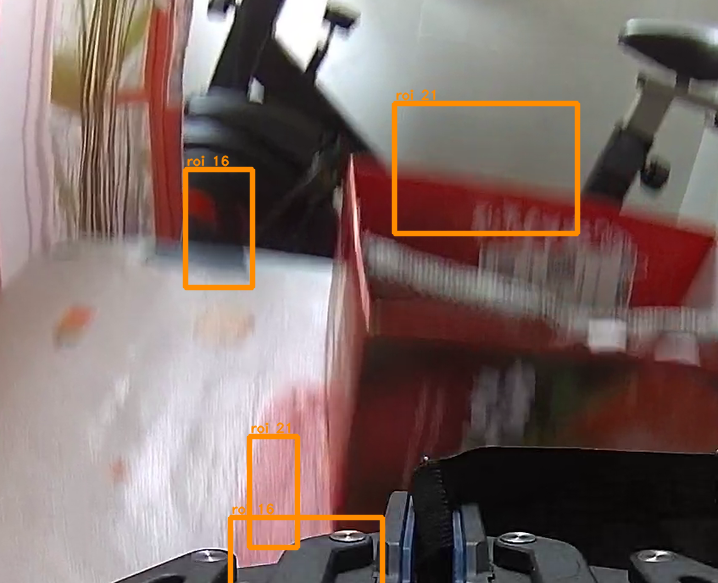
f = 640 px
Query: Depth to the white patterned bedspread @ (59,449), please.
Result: approximately 316 mm
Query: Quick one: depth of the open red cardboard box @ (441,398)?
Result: approximately 249 mm
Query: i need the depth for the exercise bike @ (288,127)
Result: approximately 893 mm
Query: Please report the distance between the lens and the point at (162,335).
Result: approximately 438 mm
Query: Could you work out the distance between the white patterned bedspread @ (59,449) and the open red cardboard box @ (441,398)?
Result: approximately 216 mm
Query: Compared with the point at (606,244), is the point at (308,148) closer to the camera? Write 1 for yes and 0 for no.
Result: 0
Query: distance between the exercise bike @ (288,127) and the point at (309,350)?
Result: approximately 530 mm
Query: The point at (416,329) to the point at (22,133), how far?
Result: approximately 405 mm
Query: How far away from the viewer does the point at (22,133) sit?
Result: approximately 460 mm
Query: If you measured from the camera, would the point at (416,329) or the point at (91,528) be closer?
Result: the point at (416,329)
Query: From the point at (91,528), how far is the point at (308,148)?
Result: approximately 707 mm
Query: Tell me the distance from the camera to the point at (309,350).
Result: approximately 447 mm
